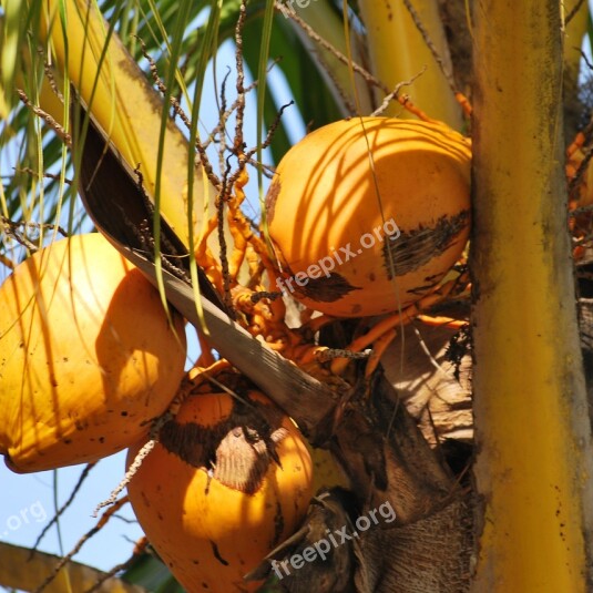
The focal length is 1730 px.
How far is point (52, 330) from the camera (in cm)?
153.3
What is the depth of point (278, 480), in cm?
161.6
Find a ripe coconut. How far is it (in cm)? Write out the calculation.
Location: (75, 356)
Edge pixels: (36, 469), (113, 247)
Apparent size = √((113 - 36)² + (469 - 247)²) = 235 px
Physical size ≈ 21.0 cm
Distance from the camera = focal length · physical size / apparent size = 1730 · 21.0 / 235 = 154.6 cm
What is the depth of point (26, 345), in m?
1.537
